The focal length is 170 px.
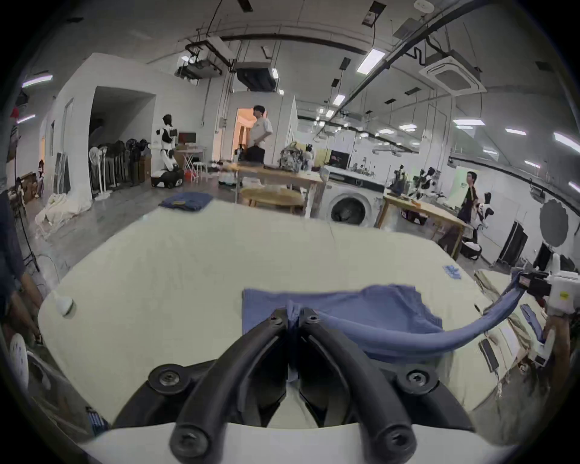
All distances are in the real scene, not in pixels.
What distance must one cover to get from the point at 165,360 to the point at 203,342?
100 millimetres

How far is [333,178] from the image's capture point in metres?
1.487

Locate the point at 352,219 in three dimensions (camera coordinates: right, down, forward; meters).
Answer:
(0.658, -0.136, 1.726)

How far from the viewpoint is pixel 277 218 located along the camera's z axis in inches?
39.04

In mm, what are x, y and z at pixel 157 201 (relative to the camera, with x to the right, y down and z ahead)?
(-2234, -518, 2306)

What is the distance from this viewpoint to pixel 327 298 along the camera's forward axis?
48.8 centimetres

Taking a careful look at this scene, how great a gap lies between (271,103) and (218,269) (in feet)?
21.887

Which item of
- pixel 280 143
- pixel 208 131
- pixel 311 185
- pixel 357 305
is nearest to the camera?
pixel 357 305

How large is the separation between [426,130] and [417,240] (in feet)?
23.006

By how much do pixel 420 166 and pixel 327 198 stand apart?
649.2 centimetres

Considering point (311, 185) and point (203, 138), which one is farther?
point (203, 138)

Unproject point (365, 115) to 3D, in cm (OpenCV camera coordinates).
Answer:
(386.4, -597.0, 692.5)

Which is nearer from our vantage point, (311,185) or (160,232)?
(160,232)

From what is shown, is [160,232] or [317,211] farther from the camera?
[317,211]

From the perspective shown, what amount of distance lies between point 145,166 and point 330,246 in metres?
4.992

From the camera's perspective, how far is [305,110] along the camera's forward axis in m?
7.070

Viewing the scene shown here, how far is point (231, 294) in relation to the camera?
1.440ft

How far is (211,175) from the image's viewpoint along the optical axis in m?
4.280

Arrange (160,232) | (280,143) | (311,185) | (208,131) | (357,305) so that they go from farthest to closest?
(280,143)
(208,131)
(311,185)
(160,232)
(357,305)

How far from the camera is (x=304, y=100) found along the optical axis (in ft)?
22.397

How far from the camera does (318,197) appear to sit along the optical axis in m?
1.717

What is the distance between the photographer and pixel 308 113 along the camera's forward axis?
714.9 cm

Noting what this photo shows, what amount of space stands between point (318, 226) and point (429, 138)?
7298mm
